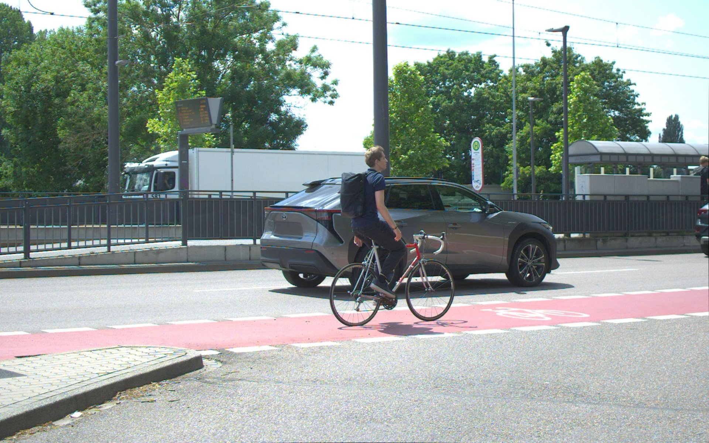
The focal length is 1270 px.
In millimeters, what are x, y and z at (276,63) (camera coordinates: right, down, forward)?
(-4284, -8629, 71451)

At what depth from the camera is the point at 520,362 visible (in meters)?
11.1

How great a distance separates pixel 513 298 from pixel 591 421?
8.68 meters

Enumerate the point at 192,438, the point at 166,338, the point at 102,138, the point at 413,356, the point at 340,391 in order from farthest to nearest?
the point at 102,138, the point at 166,338, the point at 413,356, the point at 340,391, the point at 192,438

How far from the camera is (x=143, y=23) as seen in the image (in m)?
68.6

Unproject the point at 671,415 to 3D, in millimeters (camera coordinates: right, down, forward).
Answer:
(2183, 1349, 8656)

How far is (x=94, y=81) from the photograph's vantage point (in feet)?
241

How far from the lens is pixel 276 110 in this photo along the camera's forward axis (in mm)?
70597

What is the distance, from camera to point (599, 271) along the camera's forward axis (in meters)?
22.6

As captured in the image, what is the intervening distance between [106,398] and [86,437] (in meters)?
0.94

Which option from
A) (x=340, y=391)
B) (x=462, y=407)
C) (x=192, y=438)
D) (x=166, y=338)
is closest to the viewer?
(x=192, y=438)

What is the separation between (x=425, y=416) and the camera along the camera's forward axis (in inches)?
340

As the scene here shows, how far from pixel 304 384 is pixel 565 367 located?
2.49 m

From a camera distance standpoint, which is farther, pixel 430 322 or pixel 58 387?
pixel 430 322

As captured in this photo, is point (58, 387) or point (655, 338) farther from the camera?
point (655, 338)

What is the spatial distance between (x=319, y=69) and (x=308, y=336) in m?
62.3

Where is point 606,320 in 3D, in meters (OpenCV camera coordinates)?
(2.91, 1.18, 14.53)

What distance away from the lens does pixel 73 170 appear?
77.9 metres

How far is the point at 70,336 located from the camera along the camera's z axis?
12.6 m

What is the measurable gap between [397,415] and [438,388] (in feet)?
3.96

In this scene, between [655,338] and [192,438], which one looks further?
[655,338]

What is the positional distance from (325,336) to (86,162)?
63.8 metres

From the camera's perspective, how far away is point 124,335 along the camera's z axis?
1271 centimetres
